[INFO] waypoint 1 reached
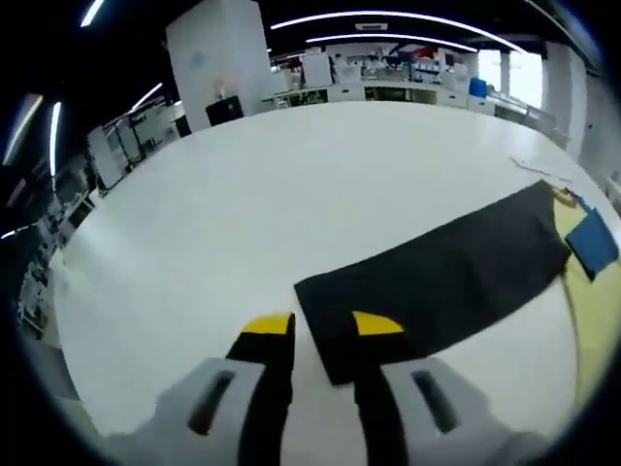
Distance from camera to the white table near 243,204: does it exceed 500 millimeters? no
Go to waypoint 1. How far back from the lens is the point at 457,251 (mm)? 158 millimeters
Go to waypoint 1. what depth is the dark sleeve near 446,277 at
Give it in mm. 144 millimeters
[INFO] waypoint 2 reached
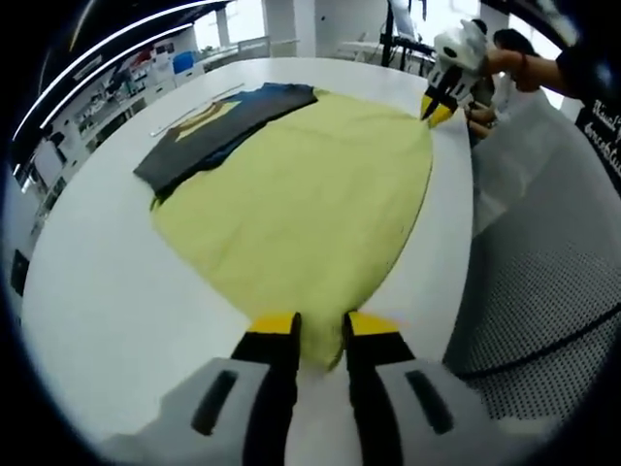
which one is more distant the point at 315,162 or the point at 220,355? the point at 315,162
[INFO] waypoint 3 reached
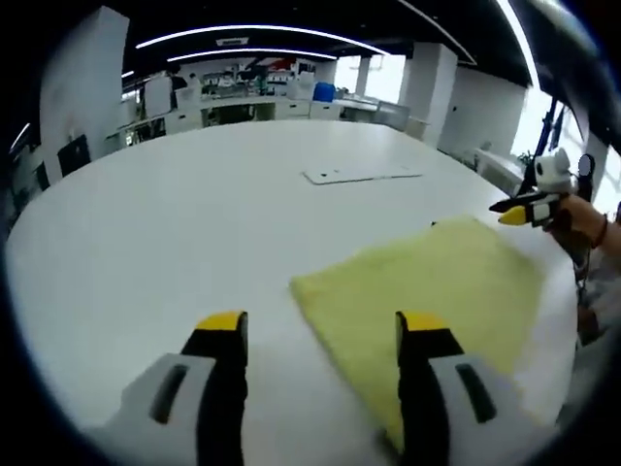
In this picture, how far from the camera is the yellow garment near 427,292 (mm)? 187 millimeters
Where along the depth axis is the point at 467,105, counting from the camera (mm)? 3124 millimeters
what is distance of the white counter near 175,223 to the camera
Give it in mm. 227 millimeters
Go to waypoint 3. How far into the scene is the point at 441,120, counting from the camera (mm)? 3427 millimeters
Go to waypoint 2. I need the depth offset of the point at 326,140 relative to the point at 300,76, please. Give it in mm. -212 millimeters
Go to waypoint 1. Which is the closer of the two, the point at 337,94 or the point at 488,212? the point at 488,212
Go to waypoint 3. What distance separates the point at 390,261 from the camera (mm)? 217 millimeters
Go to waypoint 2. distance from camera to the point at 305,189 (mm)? 188 millimeters
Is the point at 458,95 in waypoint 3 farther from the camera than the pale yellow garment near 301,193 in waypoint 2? yes
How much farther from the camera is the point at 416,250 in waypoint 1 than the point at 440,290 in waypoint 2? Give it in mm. 38 millimeters
